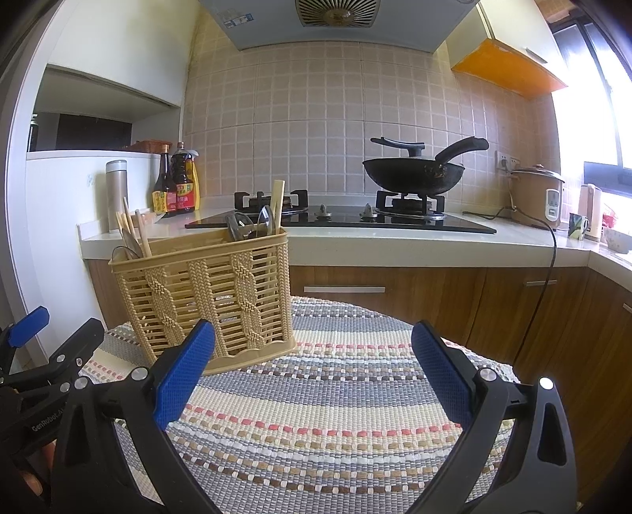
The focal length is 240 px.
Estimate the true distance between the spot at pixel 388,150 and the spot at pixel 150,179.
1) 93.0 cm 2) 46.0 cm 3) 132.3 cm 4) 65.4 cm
1
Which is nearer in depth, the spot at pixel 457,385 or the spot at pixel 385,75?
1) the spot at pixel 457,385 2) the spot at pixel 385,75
1
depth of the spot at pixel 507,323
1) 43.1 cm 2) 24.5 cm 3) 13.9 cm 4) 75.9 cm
1
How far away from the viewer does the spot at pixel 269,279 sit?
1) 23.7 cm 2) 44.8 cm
1
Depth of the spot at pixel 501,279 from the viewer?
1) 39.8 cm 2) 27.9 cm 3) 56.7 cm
1
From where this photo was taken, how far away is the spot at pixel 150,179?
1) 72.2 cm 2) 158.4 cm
1
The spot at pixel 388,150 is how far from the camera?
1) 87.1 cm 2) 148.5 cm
1
